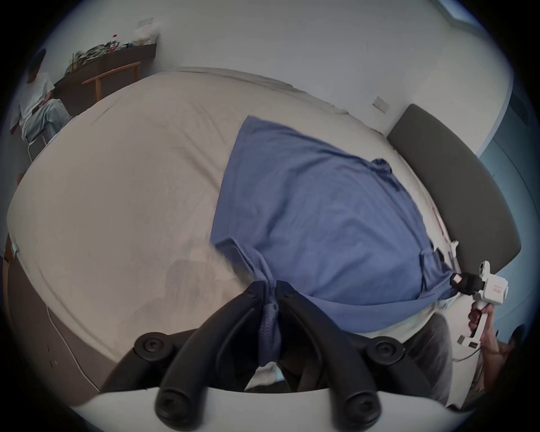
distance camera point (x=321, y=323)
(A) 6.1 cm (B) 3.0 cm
(A) 6.1 cm
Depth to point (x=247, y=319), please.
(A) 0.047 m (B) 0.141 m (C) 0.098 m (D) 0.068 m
(D) 0.068 m
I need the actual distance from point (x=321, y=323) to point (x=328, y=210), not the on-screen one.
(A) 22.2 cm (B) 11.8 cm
(A) 22.2 cm
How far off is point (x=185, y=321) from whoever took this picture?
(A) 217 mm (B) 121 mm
(B) 121 mm
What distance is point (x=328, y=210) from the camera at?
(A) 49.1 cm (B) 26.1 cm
(B) 26.1 cm
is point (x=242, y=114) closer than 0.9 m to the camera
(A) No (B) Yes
(B) Yes
